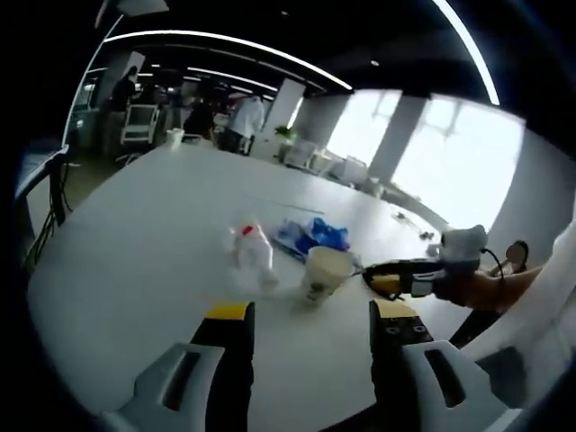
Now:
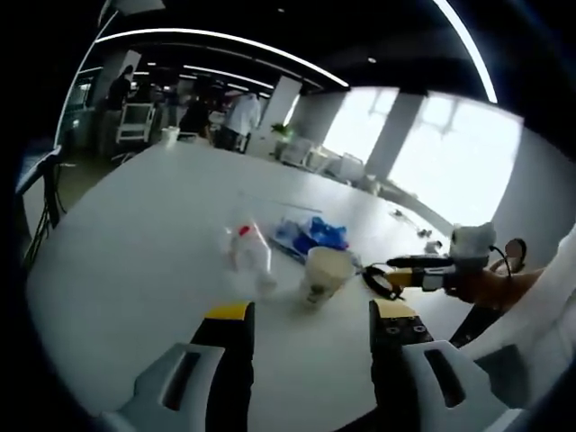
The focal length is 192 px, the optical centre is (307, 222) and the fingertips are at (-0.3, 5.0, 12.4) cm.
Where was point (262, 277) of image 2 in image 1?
[264, 275]
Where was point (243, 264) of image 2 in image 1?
[246, 261]
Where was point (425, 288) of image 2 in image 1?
[414, 294]
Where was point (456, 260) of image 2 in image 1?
[446, 264]
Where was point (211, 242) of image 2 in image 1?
[214, 242]
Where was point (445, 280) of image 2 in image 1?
[434, 285]
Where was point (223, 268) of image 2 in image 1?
[227, 265]
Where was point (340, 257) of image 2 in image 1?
[341, 257]
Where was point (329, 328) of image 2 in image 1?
[329, 325]
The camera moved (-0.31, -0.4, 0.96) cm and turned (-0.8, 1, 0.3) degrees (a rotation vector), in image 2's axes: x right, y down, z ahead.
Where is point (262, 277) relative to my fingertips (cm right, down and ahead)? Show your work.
In image 1: (264, 275)
Lens distortion: small
Corrected for the turn = (264, 275) rotated by (0.8, -1, -0.3) degrees = (261, 273)
Disparity in y = 273 - 277 = -4 px, too small to triangulate
Depth by eye ≈ 25.9 cm
Right of the camera ≈ -6.4 cm
Down from the camera ≈ 7.9 cm
Offset = (right, down, depth) - fingertips = (-6.4, 7.9, 25.9) - (-0.3, 5.0, 12.4) = (-6.1, 2.9, 13.5) cm
If I closed now, would that point be between the fingertips? no
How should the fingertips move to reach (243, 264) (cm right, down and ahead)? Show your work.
In image 1: (246, 261)
Lens distortion: small
Corrected for the turn = (246, 261) rotated by (0.8, -1, -0.3) degrees = (243, 259)
Disparity in y = 259 - 264 = -5 px, too small to triangulate
Depth by eye ≈ 28.3 cm
Right of the camera ≈ -10.0 cm
Down from the camera ≈ 6.5 cm
Offset = (right, down, depth) - fingertips = (-10.0, 6.5, 28.3) - (-0.3, 5.0, 12.4) = (-9.7, 1.5, 15.9) cm
If I closed now, would that point be between the fingertips? no
